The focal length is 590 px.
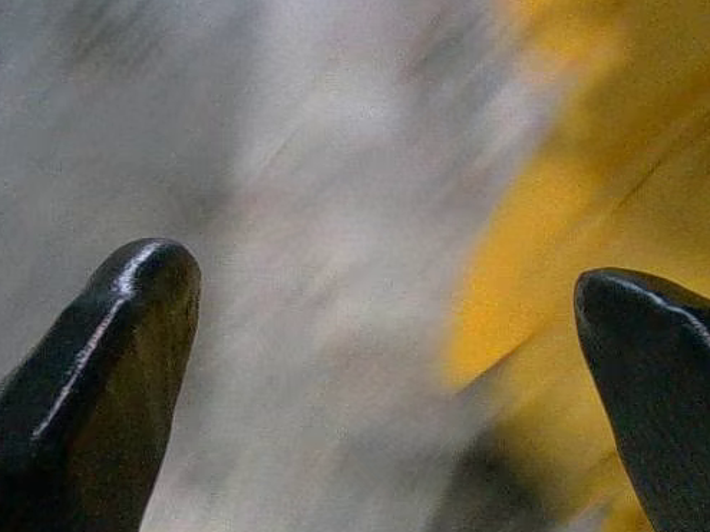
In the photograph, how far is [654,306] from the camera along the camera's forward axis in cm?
8.2

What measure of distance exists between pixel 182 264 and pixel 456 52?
83.9cm

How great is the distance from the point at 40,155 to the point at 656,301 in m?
0.879

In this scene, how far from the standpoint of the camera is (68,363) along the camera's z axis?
64 millimetres

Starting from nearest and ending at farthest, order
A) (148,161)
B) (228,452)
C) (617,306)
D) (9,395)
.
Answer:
(9,395), (617,306), (228,452), (148,161)

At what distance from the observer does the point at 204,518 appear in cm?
65.6

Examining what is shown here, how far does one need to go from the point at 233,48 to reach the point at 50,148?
0.293 m

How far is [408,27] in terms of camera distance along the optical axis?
85.8cm

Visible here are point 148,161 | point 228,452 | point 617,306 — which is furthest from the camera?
point 148,161

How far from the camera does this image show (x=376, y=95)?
2.719 ft

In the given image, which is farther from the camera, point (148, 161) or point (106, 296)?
point (148, 161)

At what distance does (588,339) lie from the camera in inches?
3.98

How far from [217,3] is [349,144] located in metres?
0.305

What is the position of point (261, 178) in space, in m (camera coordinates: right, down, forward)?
(-0.128, -0.121, 0.799)

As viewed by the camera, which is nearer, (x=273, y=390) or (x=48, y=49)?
(x=273, y=390)

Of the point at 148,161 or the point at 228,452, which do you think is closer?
the point at 228,452

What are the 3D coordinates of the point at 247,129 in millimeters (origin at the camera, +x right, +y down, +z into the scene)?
(-151, -192, 815)

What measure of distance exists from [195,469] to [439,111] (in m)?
0.565

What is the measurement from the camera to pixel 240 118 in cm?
81.8

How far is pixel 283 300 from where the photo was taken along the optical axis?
2.460 ft

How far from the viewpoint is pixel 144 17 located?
0.853m

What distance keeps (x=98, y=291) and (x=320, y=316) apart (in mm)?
667

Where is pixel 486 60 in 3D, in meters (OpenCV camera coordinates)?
(0.194, -0.302, 0.847)
